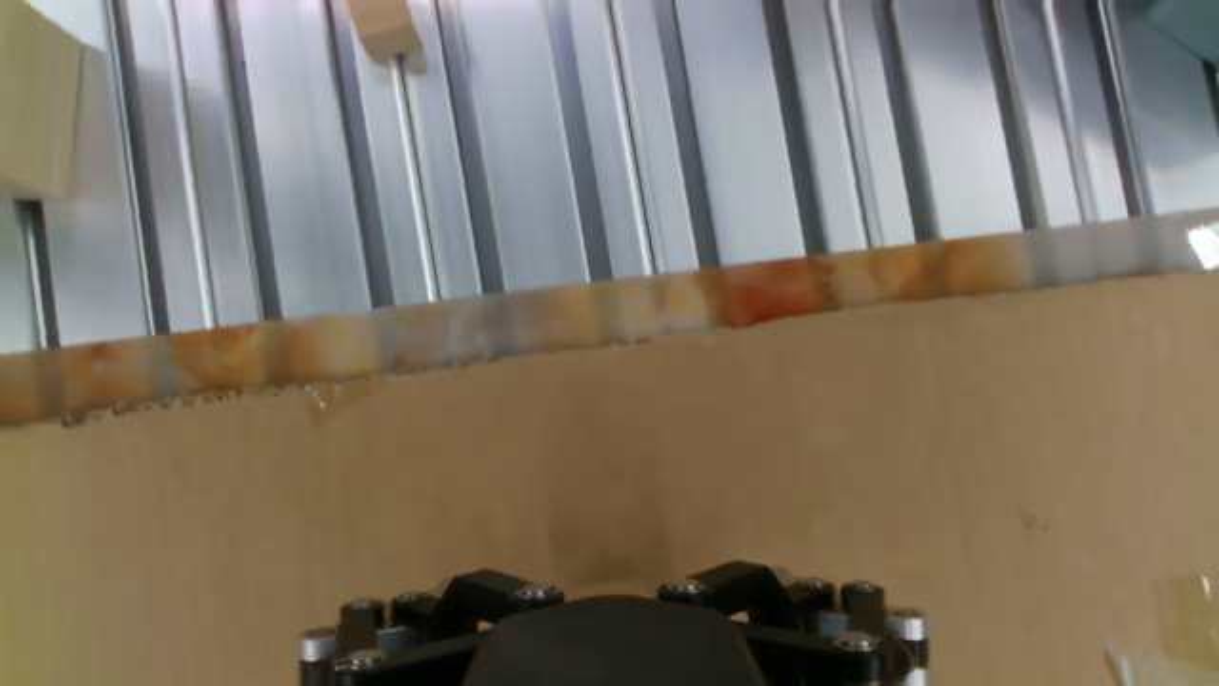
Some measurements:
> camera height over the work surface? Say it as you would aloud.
thirty-one centimetres
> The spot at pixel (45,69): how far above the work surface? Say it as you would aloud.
three centimetres
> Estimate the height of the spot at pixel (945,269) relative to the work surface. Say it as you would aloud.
zero centimetres
